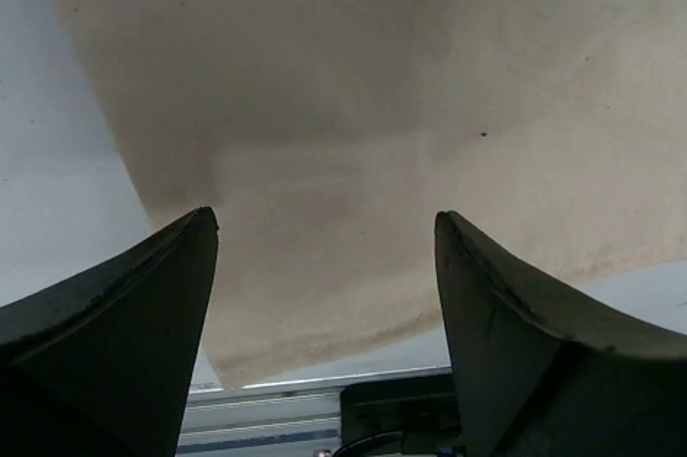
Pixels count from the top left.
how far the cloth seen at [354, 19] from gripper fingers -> The cloth lies roughly 2.0 in from the fingertips.
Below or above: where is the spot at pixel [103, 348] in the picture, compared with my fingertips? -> In the picture, the spot at pixel [103, 348] is below the fingertips.
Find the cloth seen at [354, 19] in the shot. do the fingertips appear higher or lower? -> In the shot, the fingertips appear lower than the cloth seen at [354, 19].
